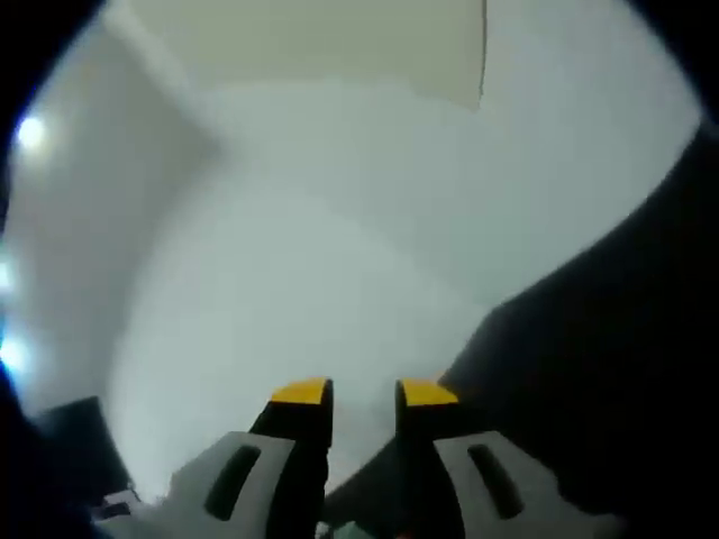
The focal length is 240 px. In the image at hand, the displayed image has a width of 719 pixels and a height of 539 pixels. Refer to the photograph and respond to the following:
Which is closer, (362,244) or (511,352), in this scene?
(511,352)

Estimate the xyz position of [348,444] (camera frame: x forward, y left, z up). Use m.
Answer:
(0.555, 0.040, -0.510)

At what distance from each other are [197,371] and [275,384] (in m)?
0.424

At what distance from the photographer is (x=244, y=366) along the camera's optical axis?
2.291ft

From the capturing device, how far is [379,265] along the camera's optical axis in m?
0.683

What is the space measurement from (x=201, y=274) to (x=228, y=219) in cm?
27.1

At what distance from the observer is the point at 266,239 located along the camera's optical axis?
0.815m

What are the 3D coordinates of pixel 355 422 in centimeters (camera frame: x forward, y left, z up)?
(57.1, 2.0, -43.5)

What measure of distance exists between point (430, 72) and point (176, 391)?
1322 millimetres

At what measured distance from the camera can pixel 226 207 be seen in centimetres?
93.7

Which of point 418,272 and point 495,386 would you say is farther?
point 418,272

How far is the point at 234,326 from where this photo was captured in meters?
0.752

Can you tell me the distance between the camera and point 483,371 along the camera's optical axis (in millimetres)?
304

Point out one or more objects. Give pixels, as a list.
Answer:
- tabletop [607, 371]

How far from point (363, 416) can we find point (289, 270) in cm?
50.7

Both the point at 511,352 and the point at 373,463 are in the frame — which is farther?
the point at 373,463

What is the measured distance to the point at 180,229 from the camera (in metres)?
1.015

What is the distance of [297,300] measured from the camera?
2.358 ft
